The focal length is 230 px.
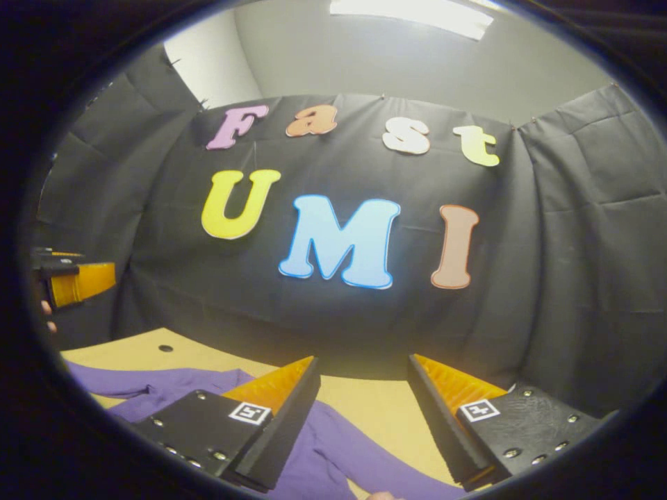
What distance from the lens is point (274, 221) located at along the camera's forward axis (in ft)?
2.374

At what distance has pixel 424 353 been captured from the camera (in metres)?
0.594

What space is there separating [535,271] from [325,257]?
2.458 feet

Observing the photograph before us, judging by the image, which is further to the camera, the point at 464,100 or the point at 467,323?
the point at 464,100

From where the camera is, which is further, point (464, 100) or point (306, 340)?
point (464, 100)

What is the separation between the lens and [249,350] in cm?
64.4

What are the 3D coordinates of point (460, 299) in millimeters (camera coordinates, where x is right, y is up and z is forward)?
(403, -181, 610)

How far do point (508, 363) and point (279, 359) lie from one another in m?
0.786

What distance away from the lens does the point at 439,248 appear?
0.637 m

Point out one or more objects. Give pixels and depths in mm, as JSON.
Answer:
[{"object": "counter", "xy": [378, 410], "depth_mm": 395}]

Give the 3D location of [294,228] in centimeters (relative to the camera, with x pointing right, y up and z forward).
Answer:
(-12.5, 7.7, 70.9)

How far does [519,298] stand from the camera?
54.9 cm

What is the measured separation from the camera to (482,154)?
2.308 feet

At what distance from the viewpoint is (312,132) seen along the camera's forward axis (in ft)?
2.686

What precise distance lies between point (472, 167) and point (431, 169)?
0.190 meters

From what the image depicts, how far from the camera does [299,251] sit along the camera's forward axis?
0.681m

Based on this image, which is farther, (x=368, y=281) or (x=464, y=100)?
(x=464, y=100)

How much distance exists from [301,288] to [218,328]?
36.1cm
